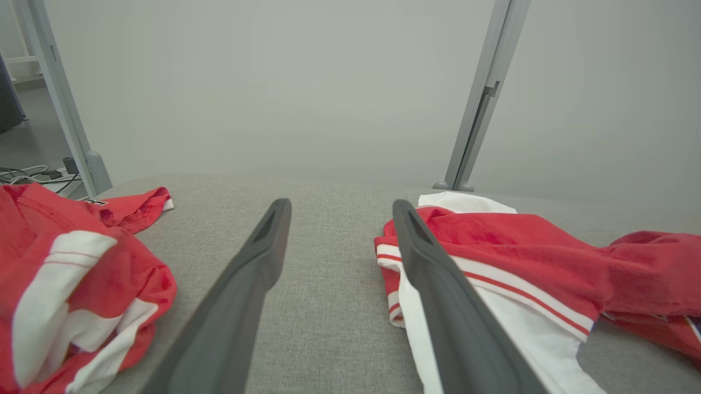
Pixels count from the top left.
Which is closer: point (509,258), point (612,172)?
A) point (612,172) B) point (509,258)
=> B
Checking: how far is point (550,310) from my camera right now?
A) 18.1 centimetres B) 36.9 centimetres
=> A
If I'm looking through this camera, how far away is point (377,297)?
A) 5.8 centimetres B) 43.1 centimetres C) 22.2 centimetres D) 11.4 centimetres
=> C
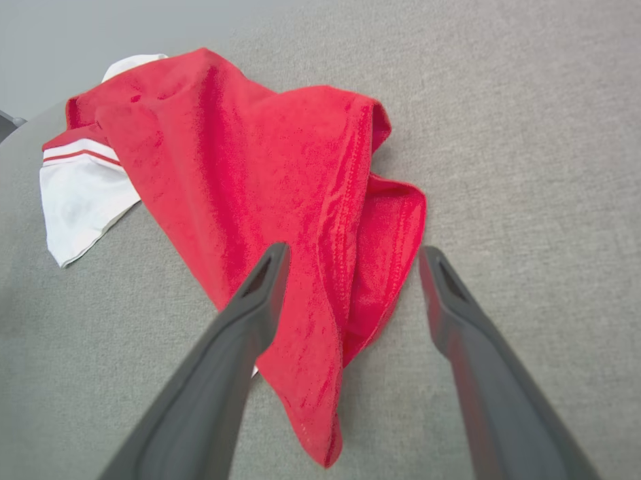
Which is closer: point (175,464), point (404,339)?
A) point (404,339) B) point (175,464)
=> B
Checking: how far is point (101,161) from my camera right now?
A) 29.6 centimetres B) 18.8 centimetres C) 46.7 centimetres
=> A
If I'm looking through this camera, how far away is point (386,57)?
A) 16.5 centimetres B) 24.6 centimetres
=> B
